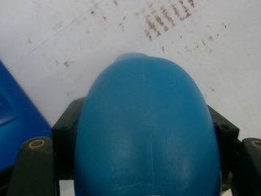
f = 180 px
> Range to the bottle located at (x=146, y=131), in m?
0.066 meters
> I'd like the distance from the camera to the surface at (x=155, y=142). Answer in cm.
6.5 centimeters
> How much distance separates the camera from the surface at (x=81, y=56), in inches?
9.2 inches
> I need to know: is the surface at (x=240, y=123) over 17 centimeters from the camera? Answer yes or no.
yes
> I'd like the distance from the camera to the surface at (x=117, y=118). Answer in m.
0.069 meters
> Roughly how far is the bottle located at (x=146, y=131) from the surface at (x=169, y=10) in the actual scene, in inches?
8.2 inches
